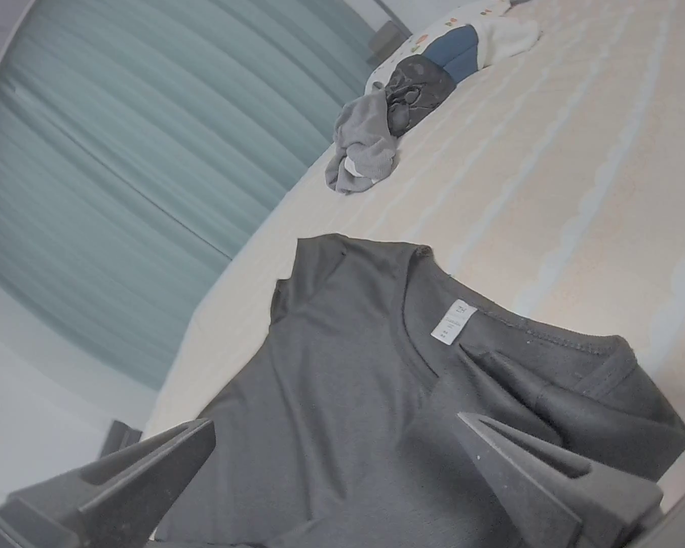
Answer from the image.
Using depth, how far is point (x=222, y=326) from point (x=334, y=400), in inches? About 22.4 inches
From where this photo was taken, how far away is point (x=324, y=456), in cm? About 17.3 centimetres
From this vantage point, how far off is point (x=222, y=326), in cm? About 67.3 centimetres
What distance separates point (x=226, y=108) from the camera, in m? About 1.333 metres
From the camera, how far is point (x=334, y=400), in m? About 0.205 metres
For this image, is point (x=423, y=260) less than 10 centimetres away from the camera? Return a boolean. False
